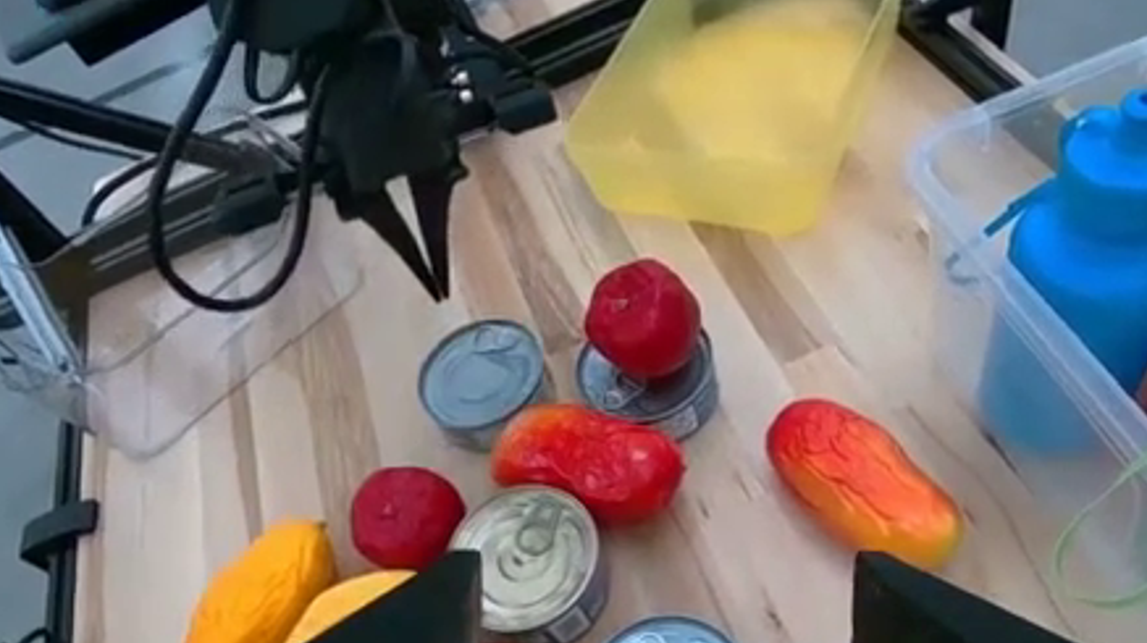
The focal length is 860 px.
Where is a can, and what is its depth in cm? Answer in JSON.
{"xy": [486, 379], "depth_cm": 55.5}
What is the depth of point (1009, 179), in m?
0.419
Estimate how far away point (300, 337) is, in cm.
66.6
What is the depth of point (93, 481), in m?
0.638
